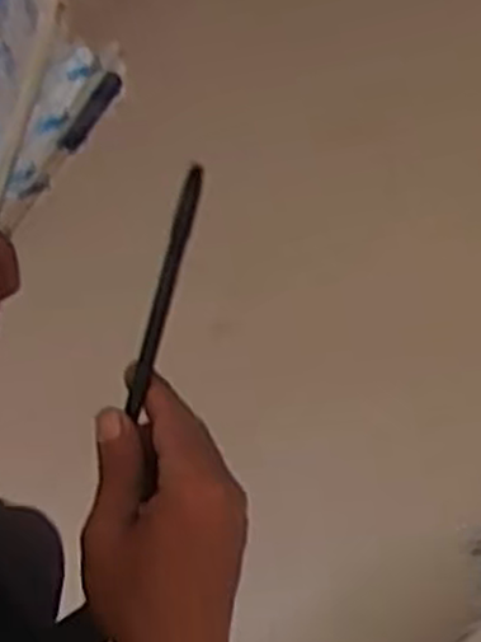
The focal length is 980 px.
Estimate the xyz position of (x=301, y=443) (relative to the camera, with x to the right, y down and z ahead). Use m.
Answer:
(0.103, 0.208, 1.650)

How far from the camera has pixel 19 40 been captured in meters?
0.547

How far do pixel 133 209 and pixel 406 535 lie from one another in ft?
2.888

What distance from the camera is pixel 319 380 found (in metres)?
1.694

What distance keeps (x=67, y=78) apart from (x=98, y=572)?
11.20 inches

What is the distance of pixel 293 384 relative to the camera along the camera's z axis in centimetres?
169.7

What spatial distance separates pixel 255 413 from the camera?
1686 millimetres

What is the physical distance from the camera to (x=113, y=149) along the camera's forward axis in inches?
81.03

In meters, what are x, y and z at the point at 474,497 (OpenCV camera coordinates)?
(0.377, 0.285, 1.557)

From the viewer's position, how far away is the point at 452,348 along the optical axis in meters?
1.652

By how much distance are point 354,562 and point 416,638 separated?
15.4 cm

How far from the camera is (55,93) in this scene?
566 mm

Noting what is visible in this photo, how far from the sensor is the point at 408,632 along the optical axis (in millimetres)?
1406

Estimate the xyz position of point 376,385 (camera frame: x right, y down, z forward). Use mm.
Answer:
(232, 112, 1670)

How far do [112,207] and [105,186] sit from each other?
49 millimetres

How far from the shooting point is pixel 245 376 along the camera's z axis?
171.1 centimetres
